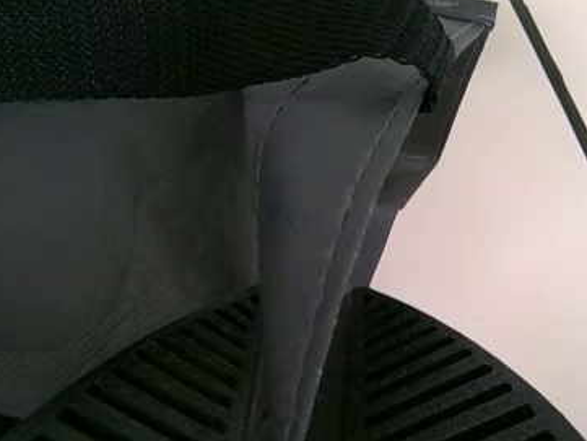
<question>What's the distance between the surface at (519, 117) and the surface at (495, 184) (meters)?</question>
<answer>0.075 m</answer>
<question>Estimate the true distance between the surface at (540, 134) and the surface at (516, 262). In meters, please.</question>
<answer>0.126 m</answer>
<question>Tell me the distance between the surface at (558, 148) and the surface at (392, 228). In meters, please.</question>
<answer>0.193 m</answer>
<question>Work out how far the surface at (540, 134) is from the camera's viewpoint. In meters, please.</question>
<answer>0.518 m</answer>
